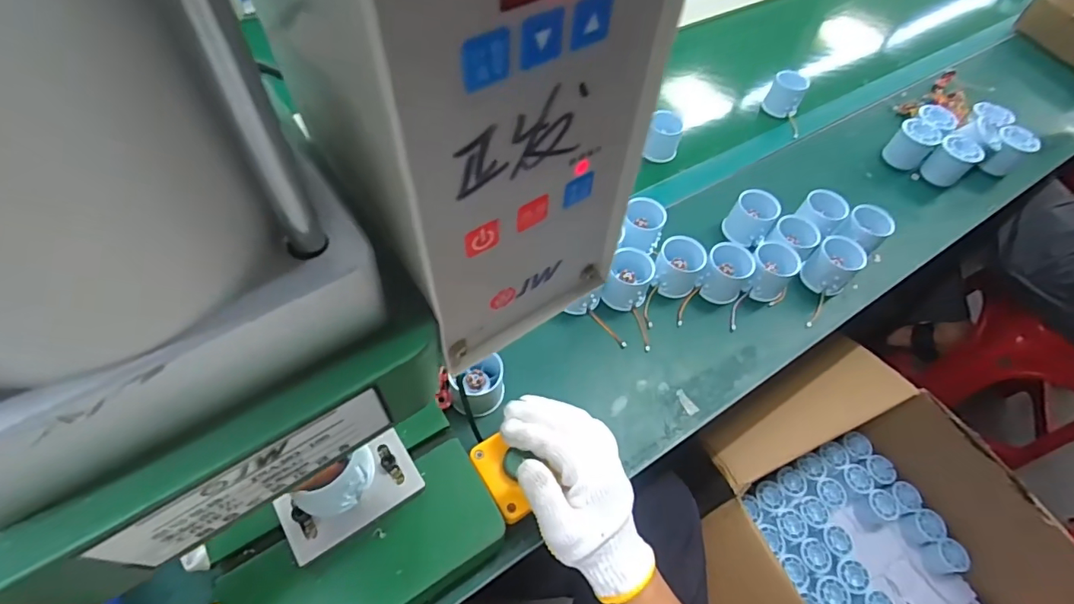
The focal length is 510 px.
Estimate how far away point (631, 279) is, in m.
0.558
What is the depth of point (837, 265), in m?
0.599
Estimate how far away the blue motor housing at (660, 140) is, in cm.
75.4
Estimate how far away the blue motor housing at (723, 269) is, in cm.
59.6
